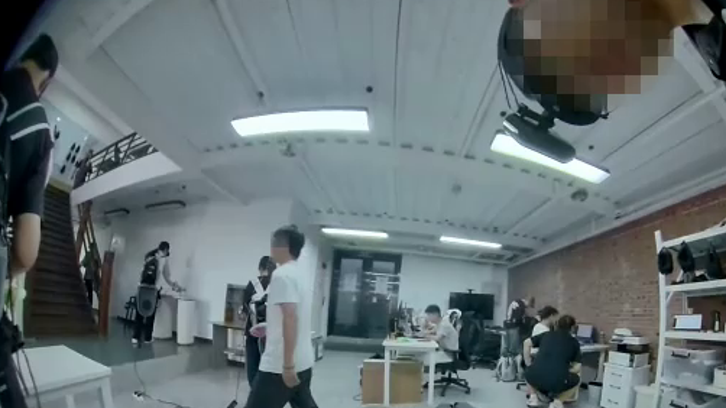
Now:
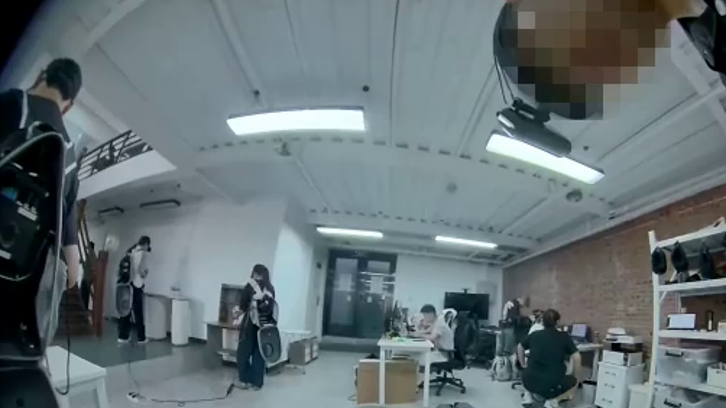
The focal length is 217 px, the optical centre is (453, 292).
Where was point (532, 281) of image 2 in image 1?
[538, 281]
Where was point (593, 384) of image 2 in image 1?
[599, 385]
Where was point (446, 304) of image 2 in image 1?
[450, 304]
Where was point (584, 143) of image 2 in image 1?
[590, 143]
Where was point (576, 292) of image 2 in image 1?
[581, 293]
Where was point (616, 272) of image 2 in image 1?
[622, 272]
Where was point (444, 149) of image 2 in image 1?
[449, 150]
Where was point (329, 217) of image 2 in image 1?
[333, 218]
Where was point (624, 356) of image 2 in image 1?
[630, 357]
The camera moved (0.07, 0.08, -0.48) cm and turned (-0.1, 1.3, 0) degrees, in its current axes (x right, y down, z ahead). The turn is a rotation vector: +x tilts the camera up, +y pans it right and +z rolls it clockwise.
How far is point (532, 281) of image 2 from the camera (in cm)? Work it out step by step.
Same point in image 1: (538, 281)
Lens distortion: small
Corrected for the turn = (538, 281) rotated by (0.1, -1.3, 0) degrees = (532, 281)
Disparity in x = 532 - 532 = 0 px, too small to triangulate
Estimated depth ≈ 484.8 cm
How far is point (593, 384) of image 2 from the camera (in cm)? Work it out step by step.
Same point in image 1: (599, 385)
Lens distortion: too large to triangulate
Estimated depth ≈ 250.5 cm
